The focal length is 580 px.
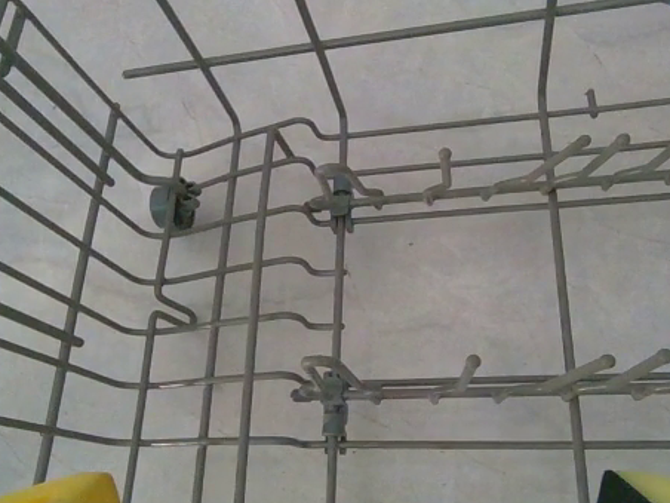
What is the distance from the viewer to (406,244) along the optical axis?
34.2 cm

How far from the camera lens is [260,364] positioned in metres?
0.330

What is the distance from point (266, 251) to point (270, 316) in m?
0.052

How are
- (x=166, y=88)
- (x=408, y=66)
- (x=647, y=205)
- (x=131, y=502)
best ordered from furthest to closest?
(x=166, y=88) → (x=408, y=66) → (x=647, y=205) → (x=131, y=502)

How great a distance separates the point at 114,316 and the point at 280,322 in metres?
0.111

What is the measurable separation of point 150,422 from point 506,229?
9.08 inches

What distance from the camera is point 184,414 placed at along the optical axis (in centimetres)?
32.7

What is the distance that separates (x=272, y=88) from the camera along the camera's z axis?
0.421 m

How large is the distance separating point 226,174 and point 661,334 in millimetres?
278

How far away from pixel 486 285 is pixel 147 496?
0.219 m

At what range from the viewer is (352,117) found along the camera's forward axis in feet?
1.286

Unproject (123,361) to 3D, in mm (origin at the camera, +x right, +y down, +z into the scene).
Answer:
(-127, 66, 351)

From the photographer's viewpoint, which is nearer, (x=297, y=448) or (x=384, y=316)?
(x=297, y=448)

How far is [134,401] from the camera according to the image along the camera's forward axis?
13.29 inches

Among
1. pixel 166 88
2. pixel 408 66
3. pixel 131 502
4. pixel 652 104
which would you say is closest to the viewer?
pixel 131 502

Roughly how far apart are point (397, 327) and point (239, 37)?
10.46 inches

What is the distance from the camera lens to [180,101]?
437 millimetres

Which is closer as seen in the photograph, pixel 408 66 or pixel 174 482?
pixel 174 482

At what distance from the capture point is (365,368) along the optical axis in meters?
0.315

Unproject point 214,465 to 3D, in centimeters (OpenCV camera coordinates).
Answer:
(-6.6, 11.6, 31.1)

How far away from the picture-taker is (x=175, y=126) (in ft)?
1.404

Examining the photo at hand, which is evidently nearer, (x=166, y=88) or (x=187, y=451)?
(x=187, y=451)

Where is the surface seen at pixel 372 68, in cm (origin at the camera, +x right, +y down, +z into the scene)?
(2.6, -12.5, 40.6)
